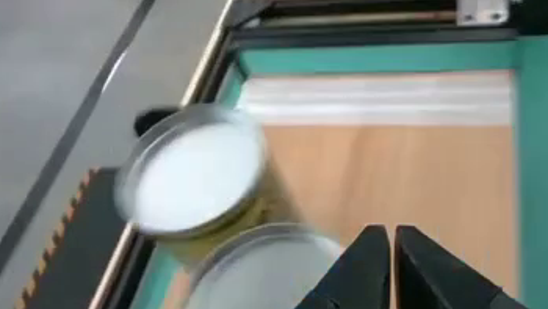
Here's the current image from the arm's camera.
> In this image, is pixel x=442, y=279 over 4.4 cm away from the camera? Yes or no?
Yes.
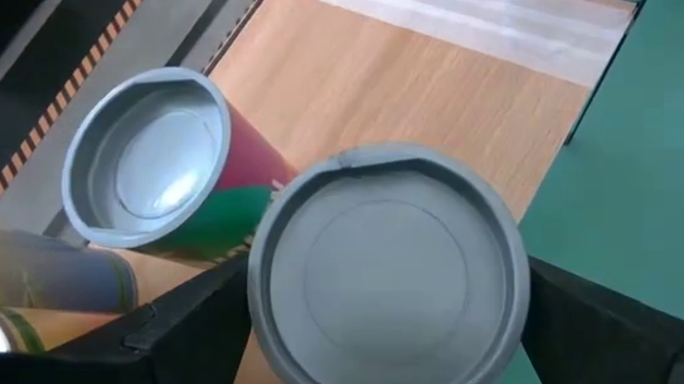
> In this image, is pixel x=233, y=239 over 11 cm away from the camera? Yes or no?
Yes.
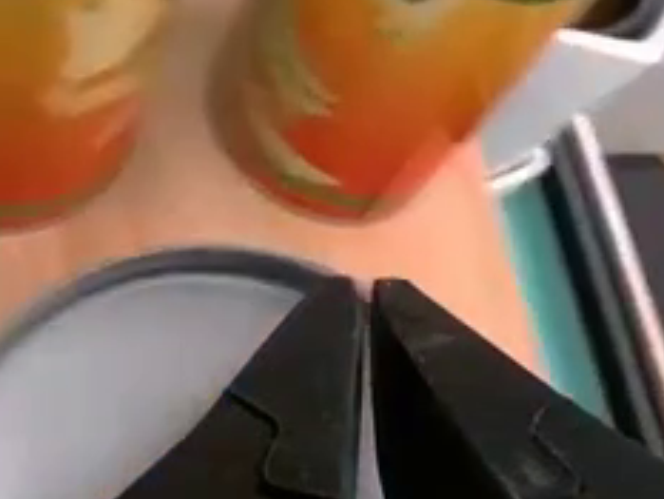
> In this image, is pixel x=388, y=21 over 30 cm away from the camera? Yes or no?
No.
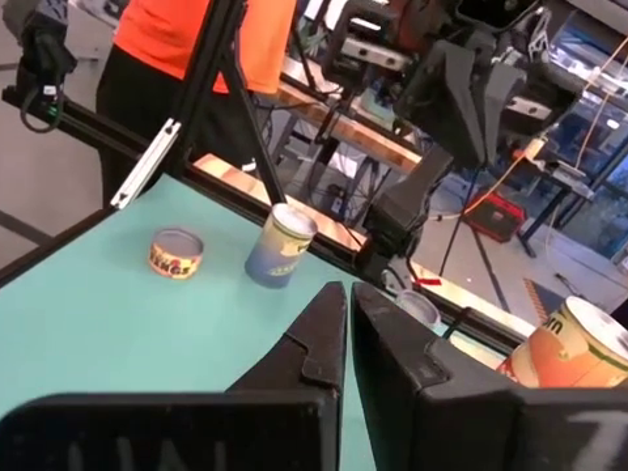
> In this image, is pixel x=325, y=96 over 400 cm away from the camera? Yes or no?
No.
